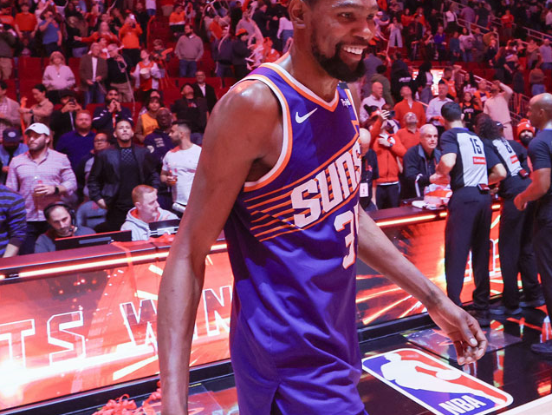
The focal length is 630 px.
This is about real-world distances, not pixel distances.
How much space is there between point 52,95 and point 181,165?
2946 millimetres

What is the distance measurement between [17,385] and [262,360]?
2805 mm

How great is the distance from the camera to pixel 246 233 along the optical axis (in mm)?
1458

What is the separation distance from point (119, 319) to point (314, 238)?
281 cm

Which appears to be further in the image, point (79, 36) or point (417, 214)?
point (79, 36)

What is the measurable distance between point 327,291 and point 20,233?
4.05 m

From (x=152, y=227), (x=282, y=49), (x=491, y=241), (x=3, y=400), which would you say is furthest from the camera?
(x=282, y=49)

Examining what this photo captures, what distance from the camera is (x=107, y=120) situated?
7500 mm

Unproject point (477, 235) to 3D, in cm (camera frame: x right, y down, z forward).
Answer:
(165, 23, 505)

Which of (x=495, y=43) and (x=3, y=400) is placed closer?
(x=3, y=400)

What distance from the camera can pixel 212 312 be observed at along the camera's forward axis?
4249 millimetres

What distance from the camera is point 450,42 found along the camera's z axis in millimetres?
14812

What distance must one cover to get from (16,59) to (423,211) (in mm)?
7695

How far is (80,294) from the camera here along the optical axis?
384 centimetres

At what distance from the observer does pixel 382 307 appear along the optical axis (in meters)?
4.94

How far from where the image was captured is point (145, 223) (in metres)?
5.21

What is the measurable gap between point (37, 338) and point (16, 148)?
3452mm

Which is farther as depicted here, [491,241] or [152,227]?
[491,241]

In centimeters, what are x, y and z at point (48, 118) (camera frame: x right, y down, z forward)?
(-256, -100, 727)

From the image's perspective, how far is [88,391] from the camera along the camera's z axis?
3.92m

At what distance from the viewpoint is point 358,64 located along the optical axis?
1420 millimetres

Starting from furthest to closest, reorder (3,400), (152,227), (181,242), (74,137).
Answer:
(74,137) > (152,227) > (3,400) > (181,242)

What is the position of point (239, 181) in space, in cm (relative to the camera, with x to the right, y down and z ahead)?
(-8, -5, 136)
